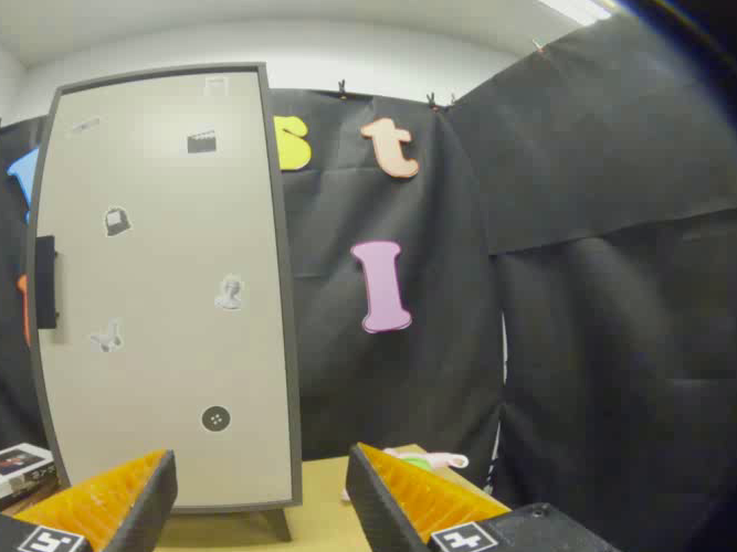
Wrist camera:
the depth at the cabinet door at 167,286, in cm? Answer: The depth is 41.4 centimeters.
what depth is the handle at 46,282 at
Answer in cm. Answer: That's 33.3 centimeters.
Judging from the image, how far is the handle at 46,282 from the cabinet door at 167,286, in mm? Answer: Estimated: 180 millimeters.
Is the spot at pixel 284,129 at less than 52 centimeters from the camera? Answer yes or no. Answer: no
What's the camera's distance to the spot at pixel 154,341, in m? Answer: Around 0.400 meters.
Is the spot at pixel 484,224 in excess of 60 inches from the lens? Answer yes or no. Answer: no
